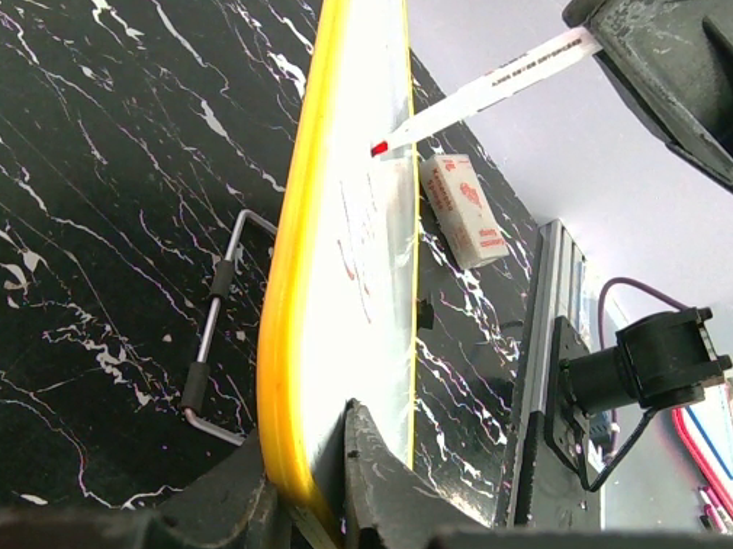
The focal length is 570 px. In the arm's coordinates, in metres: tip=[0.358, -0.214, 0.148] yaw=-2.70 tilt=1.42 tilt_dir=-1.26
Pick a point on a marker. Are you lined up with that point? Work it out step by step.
Marker: pixel (574, 44)
Spot straight below the gripper: (103, 507)
Error right in the picture ≈ 0.045 m
Error up in the picture ≈ 0.120 m
Picture right, in the arm's axes = (cos(yaw), sin(yaw)) = (cos(-2.70), sin(-2.70)) = (-0.904, -0.427)
Picture up, in the arm's axes = (-sin(yaw), cos(yaw)) = (0.427, -0.904)
Move = error right · picture right + error up · picture up = 0.045 · (-0.904, -0.427) + 0.120 · (0.427, -0.904) = (0.011, -0.128) m
Target = tip + move = (0.358, -0.214) + (0.011, -0.128) = (0.369, -0.342) m
Distance to move = √(0.011² + (-0.128)²) = 0.128 m
Lined up (within 0.02 m)? 0.128 ≥ 0.02, so no
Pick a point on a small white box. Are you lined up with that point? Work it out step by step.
Small white box: pixel (471, 228)
Spot straight below the gripper: (103, 507)
Error right in the picture ≈ 0.292 m
Error up in the picture ≈ 0.307 m
Picture right, in the arm's axes = (cos(yaw), sin(yaw)) = (cos(-2.70), sin(-2.70)) = (-0.904, -0.427)
Picture up, in the arm's axes = (-sin(yaw), cos(yaw)) = (0.427, -0.904)
Move = error right · picture right + error up · picture up = 0.292 · (-0.904, -0.427) + 0.307 · (0.427, -0.904) = (-0.133, -0.402) m
Target = tip + move = (0.358, -0.214) + (-0.133, -0.402) = (0.225, -0.616) m
Distance to move = √((-0.133)² + (-0.402)²) = 0.423 m
Lined up (within 0.02 m)? 0.423 ≥ 0.02, so no
